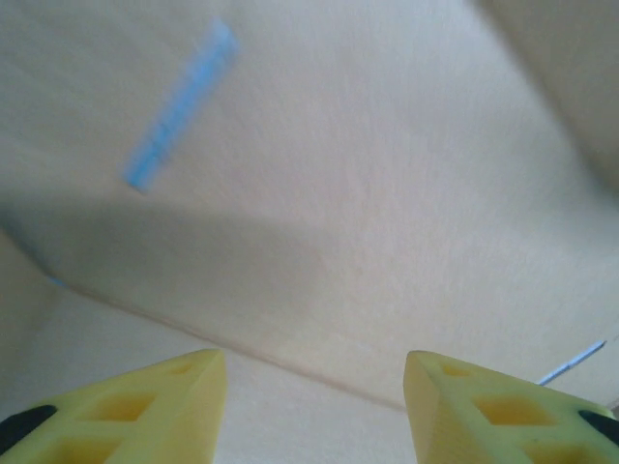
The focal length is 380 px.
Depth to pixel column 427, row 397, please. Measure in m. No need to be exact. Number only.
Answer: 0.08
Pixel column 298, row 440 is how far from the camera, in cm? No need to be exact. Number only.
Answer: 19
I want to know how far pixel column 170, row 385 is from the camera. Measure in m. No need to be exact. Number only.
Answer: 0.07
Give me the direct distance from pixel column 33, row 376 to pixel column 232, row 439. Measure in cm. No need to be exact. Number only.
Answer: 9
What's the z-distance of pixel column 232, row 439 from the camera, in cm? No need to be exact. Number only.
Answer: 18
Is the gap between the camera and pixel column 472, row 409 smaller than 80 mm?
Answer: yes
